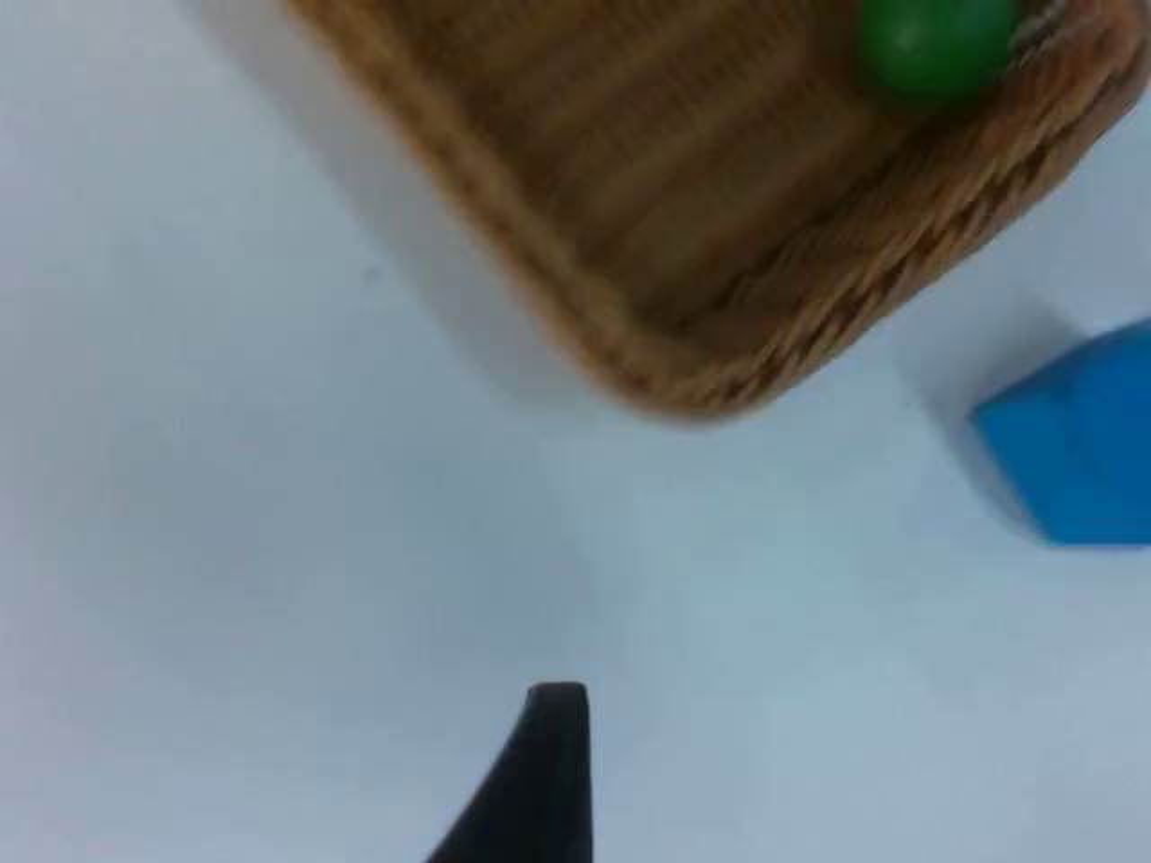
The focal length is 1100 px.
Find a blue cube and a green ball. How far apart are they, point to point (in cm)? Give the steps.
Blue cube: at (1079, 459), depth ≈ 30.0 cm
Green ball: at (930, 38), depth ≈ 31.4 cm
Offset across the image ≈ 12.4 cm
Depth offset = 31.4 − 30.0 = 1.4 cm
Total distance = √(offset across the image² + depth offset²) = √(12.4² + 1.4²) = 12.5 cm
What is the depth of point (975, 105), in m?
0.317
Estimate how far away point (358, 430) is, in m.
0.325
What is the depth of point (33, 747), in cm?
31.0
